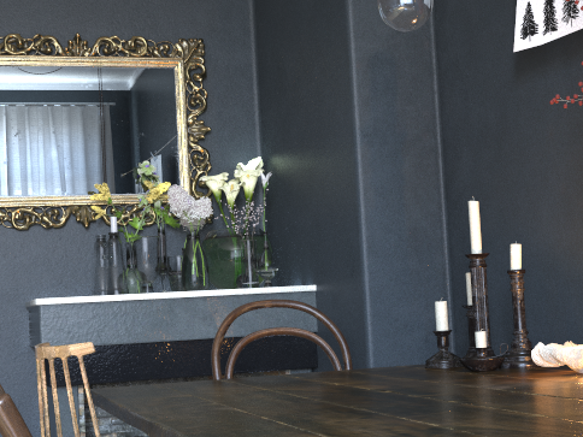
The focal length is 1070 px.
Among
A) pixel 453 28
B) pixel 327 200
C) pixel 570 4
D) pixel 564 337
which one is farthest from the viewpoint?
pixel 327 200

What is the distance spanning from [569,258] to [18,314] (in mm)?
2252

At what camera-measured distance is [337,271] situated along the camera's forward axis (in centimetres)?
365

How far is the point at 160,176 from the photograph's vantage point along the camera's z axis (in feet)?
14.3

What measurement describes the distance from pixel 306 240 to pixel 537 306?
118cm

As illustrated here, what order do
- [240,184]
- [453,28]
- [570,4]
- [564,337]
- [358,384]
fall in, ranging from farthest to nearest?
[240,184] > [453,28] > [564,337] > [570,4] > [358,384]

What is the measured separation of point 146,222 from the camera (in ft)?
14.1

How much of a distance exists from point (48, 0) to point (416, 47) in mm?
1610

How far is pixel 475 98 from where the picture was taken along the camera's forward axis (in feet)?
10.8

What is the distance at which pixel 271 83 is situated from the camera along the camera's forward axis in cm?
434

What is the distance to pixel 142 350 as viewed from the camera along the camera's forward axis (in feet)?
12.1

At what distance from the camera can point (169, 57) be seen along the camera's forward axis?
441 centimetres

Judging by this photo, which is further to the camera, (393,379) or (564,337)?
(564,337)

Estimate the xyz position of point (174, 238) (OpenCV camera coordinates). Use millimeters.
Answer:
(-481, 84, 4364)

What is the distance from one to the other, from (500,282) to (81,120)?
1918 millimetres

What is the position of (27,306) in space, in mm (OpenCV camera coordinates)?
(-1006, 335, 4043)

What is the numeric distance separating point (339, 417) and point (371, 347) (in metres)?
1.80

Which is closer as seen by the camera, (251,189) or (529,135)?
(529,135)

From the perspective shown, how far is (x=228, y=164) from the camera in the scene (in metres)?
4.46

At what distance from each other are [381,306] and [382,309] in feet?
0.04

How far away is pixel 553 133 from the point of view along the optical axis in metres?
2.88

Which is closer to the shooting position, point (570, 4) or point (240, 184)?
point (570, 4)

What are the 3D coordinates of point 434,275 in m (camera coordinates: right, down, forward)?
(0.47, 0.19, 3.49)
